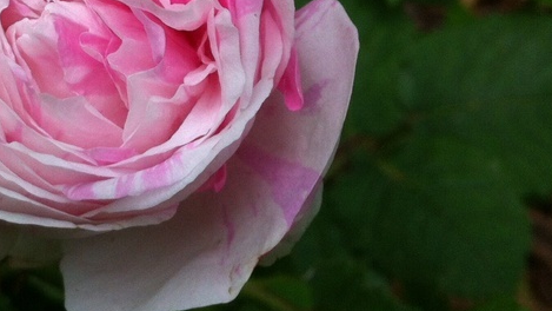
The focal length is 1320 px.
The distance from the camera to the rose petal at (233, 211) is 155 mm.
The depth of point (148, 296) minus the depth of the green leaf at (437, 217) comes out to -101 mm.
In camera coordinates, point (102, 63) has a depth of 153 mm.
